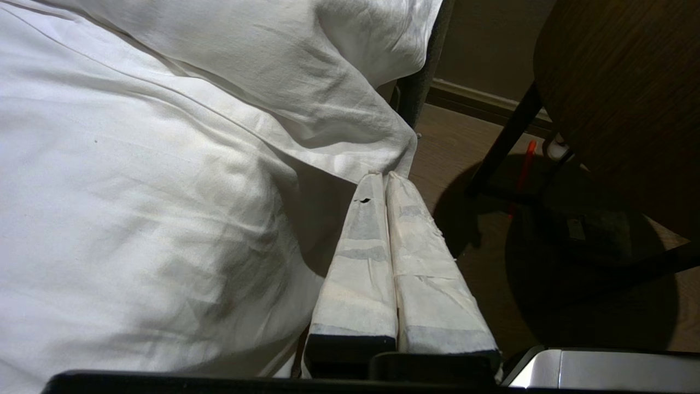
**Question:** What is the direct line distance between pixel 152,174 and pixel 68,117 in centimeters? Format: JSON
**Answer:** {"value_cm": 5.0}

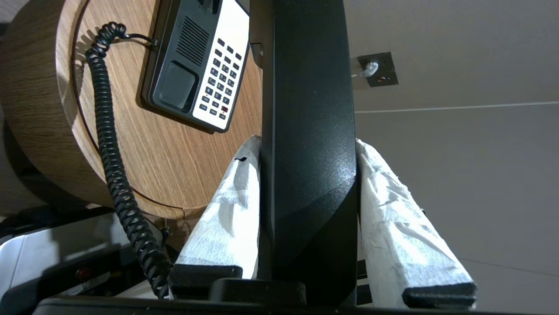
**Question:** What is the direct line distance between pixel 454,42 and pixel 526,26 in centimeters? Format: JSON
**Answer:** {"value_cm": 13.5}

